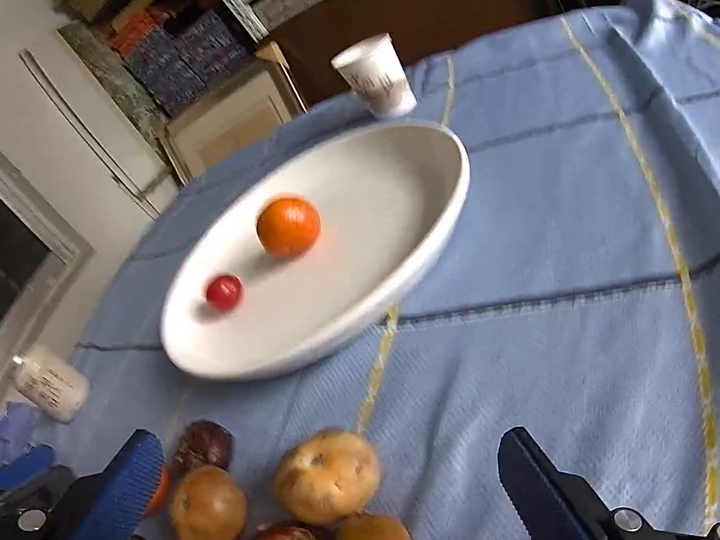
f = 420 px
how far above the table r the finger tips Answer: 2.3 inches
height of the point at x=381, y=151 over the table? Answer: 0.7 inches
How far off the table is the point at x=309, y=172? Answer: 0.9 inches
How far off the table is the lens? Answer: 6.3 inches
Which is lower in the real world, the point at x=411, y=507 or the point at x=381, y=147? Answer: the point at x=411, y=507
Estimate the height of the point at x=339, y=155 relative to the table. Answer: 0.9 inches
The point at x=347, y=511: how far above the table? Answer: 0.7 inches
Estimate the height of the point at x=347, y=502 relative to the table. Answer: 0.8 inches
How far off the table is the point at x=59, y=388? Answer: 1.3 inches
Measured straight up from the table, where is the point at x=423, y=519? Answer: 0.0 inches
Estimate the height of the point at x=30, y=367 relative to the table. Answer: 3.0 inches
